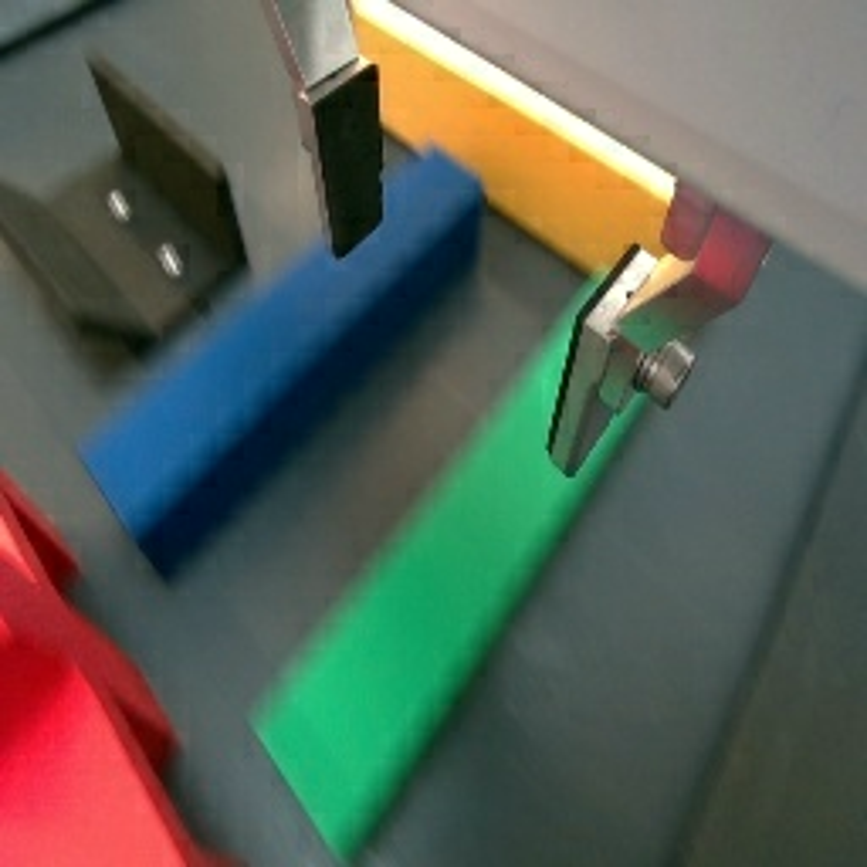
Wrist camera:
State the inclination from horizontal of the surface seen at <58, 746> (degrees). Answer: 5°.
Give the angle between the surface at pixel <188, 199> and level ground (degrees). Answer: 86°.
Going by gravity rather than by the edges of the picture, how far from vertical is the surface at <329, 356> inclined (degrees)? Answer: 2°.
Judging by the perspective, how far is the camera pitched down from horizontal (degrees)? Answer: 56°.
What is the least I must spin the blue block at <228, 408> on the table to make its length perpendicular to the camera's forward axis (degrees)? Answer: 47°.
